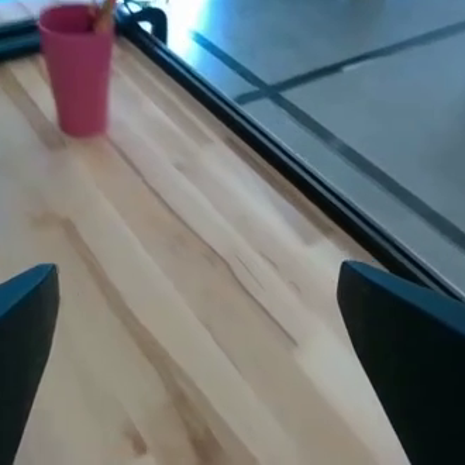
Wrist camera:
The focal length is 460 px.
### Are my finger tips less than 30 inches off from the pink cup?
Yes

